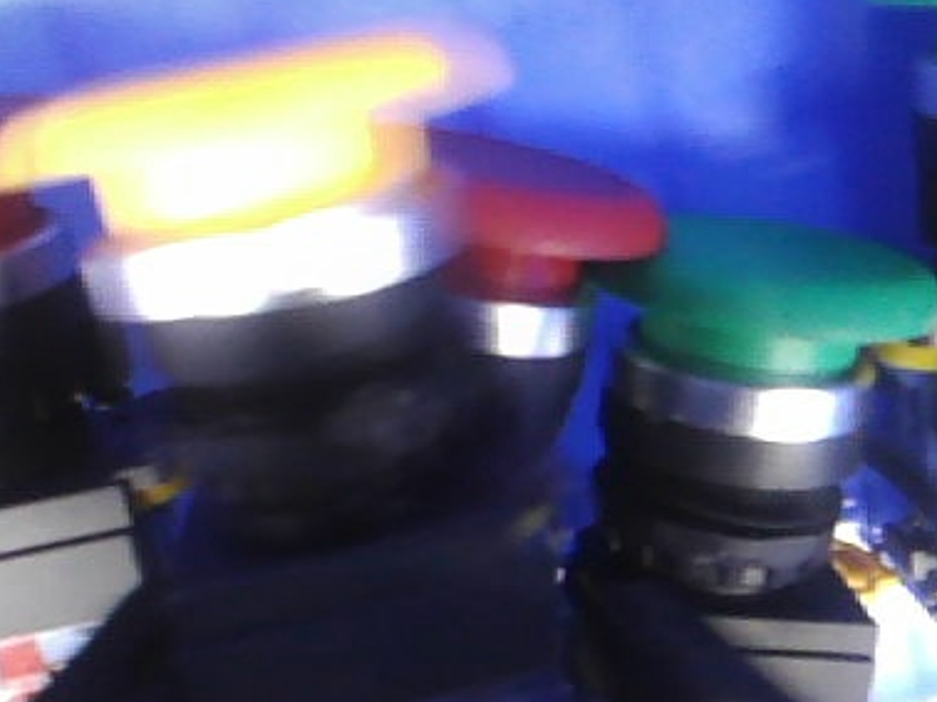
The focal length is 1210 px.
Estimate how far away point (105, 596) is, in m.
0.127
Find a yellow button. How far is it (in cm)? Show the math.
Pixel: (246, 142)
Edges: (236, 61), (267, 221)
Apparent size = √((267 - 236)² + (221 - 61)²) = 163 px
Real size ≈ 1.3 cm
Depth = focal length · real size / apparent size = 1210 · 1.3 / 163 = 9.7 cm
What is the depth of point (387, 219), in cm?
10.1
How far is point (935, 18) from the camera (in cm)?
14.6
